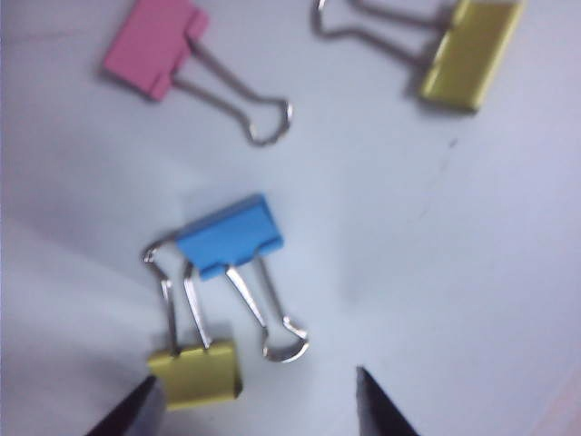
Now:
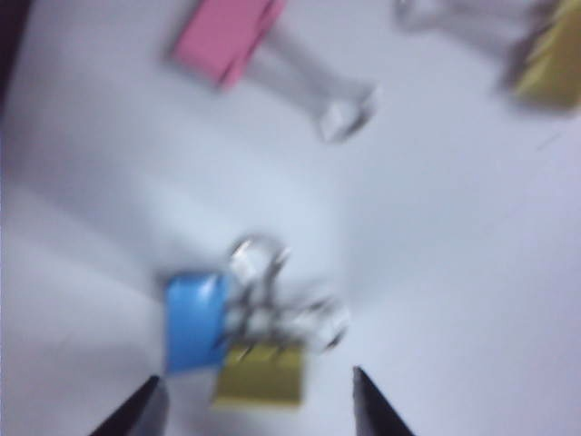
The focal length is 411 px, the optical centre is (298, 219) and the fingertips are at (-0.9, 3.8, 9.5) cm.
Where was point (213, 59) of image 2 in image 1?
[140, 77]
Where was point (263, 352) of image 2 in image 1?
[194, 349]
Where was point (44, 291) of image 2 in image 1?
out of view
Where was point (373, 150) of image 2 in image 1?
[297, 154]
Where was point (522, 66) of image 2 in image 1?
[423, 74]
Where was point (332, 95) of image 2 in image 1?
[255, 106]
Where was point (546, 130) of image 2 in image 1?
[448, 133]
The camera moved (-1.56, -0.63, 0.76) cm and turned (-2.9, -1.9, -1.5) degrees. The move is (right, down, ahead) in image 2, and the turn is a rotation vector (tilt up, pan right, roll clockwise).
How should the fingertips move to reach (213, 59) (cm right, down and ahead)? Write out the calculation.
Same point in image 1: (140, 77)
Lens distortion: small
Without the rotation = (140, 77) rotated by (2.9, 1.9, 1.5) degrees = (157, 51)
Disparity in x = 157 - 213 = -56 px
Pixels from centre = 157 - 298 = -141 px
Depth = (focal length * move right - pixels from centre * move ahead) / disparity = (411 * (-1.56) - (-141) * 0.76) / (-56) = (-641.16 - (-107.16)) / (-56) = -534 / (-56) = 9.5 cm
Right of the camera = (x - centre x) * depth / focal length = (213 - 298) * 9.5 / 411 = -2.0 cm
Down from the camera = (y - centre y) * depth / focal length = (59 - 219) * 9.5 / 411 = -3.7 cm
From the fingertips = (right, down, depth) - fingertips = (-2.0, -3.7, 9.5) - (-0.9, 3.8, 9.5) = (-1.1, -7.5, 0.0) cm
Between the fingers? no
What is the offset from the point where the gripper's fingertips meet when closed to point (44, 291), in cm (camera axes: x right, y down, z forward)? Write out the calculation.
Same point in image 1: out of view, so can't triangulate
Depth ~ 12.3 cm
Right of the camera = (x - centre x) * depth / focal length = (44 - 298) * 12.3 / 411 = -7.6 cm
Down from the camera = (y - centre y) * depth / focal length = (291 - 219) * 12.3 / 411 = 2.2 cm
From the fingertips = (right, down, depth) - fingertips = (-7.6, 2.2, 12.3) - (-0.9, 3.8, 9.5) = (-6.7, -1.6, 2.8) cm
Between the fingers? no
